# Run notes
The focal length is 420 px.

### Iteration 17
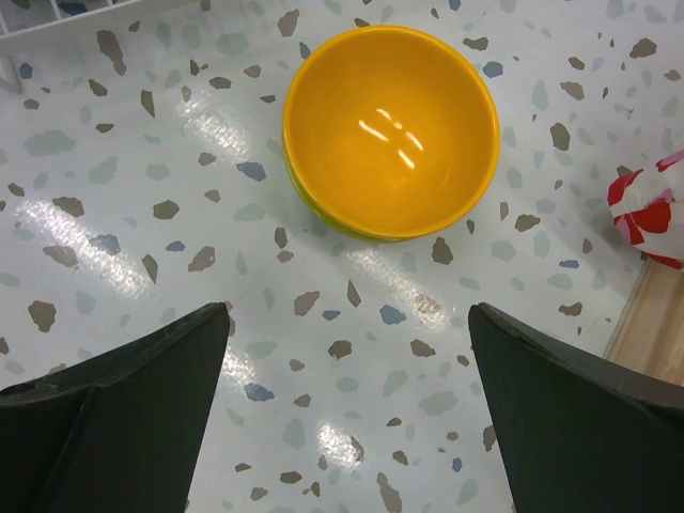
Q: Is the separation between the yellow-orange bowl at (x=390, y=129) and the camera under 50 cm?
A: Yes
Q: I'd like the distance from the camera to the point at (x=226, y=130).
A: 27.4 cm
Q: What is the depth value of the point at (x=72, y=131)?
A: 26.0 cm

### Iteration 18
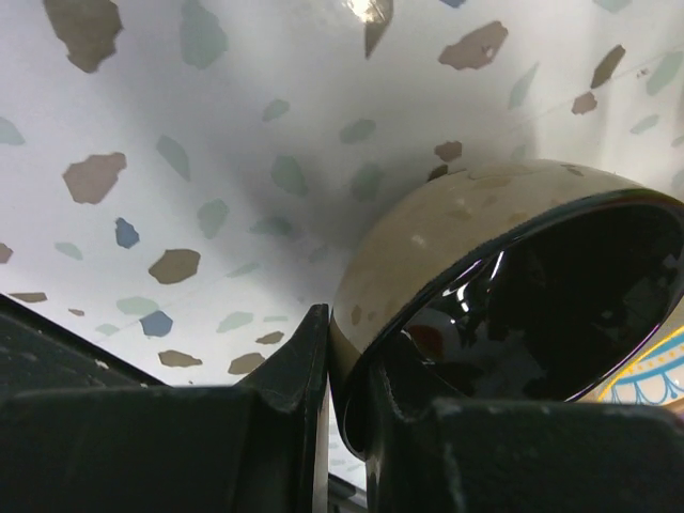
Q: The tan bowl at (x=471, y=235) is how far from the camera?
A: 8.5 cm
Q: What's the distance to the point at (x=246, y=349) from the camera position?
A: 19.2 cm
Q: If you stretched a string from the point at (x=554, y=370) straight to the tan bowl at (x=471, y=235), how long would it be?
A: 9.9 cm
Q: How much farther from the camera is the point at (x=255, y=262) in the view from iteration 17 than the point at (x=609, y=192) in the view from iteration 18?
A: 18.7 cm
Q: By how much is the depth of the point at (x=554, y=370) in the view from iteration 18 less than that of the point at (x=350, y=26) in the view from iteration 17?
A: 13.2 cm
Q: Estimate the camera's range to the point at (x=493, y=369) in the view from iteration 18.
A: 16.4 cm
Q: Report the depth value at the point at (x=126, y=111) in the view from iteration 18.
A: 10.8 cm
